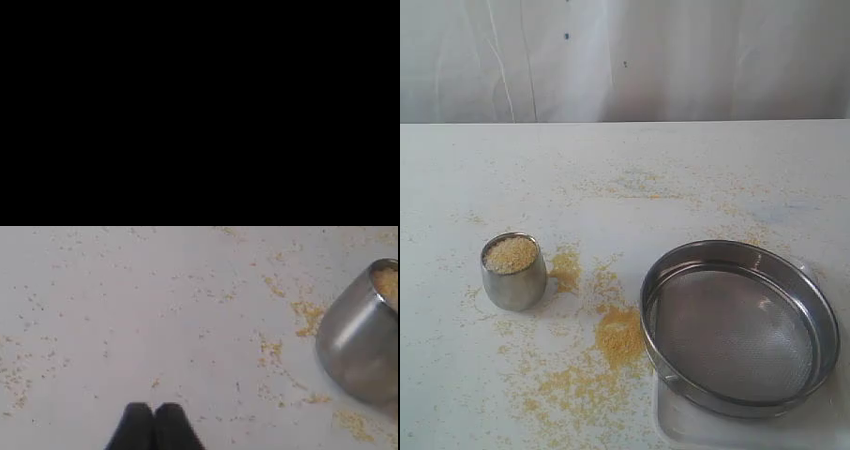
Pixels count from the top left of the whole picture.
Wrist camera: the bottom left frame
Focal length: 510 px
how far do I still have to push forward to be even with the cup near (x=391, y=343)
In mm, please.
177
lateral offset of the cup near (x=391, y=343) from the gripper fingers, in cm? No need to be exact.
right 14
